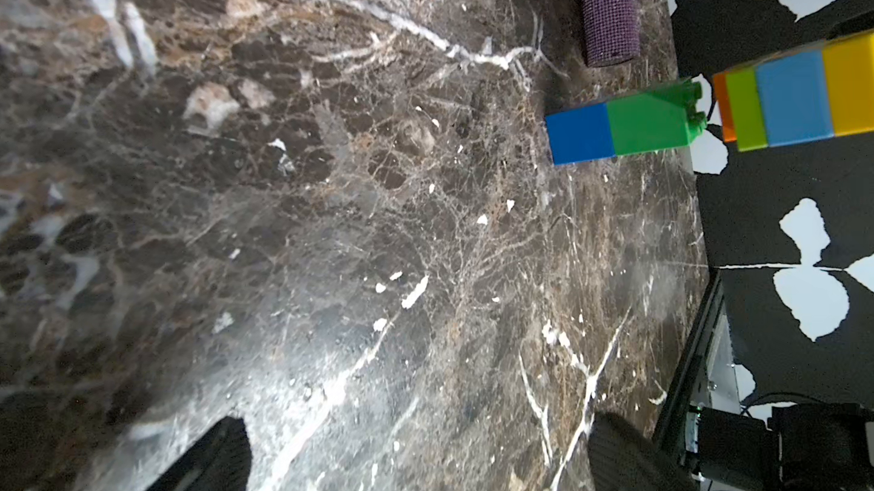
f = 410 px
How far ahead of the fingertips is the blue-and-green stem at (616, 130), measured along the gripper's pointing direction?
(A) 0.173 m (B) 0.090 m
(A)
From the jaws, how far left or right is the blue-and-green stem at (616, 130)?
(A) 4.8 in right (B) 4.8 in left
(A)
